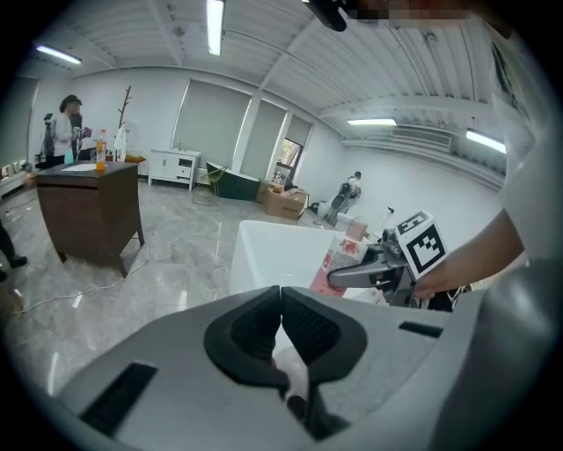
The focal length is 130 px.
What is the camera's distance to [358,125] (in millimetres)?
2945

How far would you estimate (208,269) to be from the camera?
3.603ft

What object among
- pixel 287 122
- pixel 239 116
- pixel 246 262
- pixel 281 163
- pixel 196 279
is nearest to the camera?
pixel 246 262

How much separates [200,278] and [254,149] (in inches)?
136.49

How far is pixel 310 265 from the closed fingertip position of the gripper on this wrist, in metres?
1.234

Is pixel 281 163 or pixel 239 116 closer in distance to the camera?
pixel 239 116

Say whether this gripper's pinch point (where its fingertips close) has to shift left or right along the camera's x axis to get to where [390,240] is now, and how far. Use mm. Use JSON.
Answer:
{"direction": "right", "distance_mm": 186}

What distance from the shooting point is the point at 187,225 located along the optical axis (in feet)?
5.083

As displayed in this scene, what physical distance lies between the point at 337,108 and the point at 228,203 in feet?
11.419

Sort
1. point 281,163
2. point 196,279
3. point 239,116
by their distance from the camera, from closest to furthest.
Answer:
point 196,279, point 239,116, point 281,163

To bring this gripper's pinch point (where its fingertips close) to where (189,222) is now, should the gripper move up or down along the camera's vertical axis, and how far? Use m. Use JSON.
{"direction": "up", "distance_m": 0.079}

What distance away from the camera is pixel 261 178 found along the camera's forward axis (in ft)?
12.626

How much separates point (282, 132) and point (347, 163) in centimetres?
242.1

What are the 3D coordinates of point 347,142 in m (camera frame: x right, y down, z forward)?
(2.203, -2.727, 3.727)

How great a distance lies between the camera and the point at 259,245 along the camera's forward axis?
962 mm

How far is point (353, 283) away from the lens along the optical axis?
7.20 inches

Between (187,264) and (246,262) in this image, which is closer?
(246,262)

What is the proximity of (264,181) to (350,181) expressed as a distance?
2.385m

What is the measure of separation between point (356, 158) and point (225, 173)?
13.093 ft

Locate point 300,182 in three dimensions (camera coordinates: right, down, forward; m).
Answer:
(0.629, -1.385, 4.282)

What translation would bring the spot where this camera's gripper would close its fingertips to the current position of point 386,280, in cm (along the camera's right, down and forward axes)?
(16.0, 3.7, 6.0)

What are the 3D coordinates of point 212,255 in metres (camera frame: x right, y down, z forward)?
(-0.719, 0.320, 1.272)

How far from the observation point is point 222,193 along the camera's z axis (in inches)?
111.00

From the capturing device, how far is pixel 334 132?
3784mm

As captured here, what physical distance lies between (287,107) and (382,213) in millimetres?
3902

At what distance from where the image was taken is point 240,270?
26.01 inches

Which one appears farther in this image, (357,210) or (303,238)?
(357,210)
